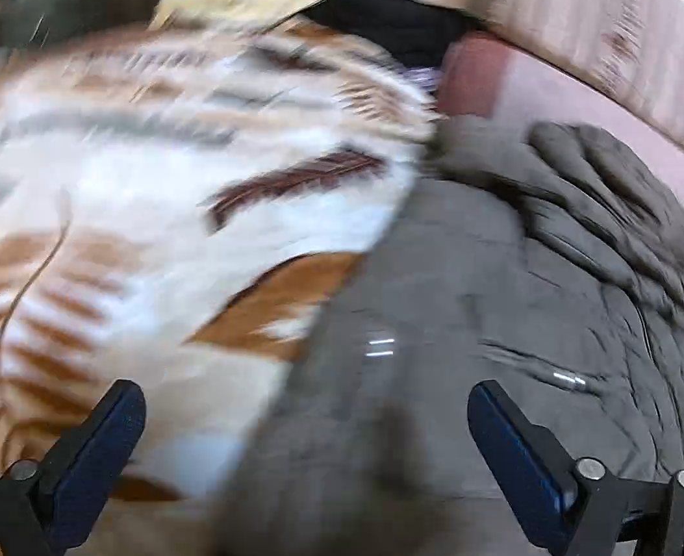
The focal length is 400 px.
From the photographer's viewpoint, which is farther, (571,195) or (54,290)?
(571,195)

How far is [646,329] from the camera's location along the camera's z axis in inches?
11.69

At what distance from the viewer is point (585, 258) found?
0.31 m

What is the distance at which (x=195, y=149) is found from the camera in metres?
0.32

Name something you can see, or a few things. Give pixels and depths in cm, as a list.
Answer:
- large grey padded jacket (492, 330): 21.8 cm

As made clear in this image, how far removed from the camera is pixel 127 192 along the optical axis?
247 millimetres

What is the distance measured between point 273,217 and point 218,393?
145mm

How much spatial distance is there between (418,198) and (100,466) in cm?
29.6

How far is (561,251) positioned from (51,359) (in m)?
0.37

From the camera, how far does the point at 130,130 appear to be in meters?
0.31

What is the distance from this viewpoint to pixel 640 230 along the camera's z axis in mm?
348

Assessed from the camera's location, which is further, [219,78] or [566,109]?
[566,109]

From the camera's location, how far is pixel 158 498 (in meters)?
0.13

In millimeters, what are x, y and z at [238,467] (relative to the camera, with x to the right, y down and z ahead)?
(-41, 77, 145)

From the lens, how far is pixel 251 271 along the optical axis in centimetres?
23.0

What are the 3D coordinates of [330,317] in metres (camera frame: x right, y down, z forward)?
(-0.005, 0.020, 0.201)

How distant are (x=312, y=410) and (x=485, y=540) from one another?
88mm

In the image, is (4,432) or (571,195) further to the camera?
(571,195)
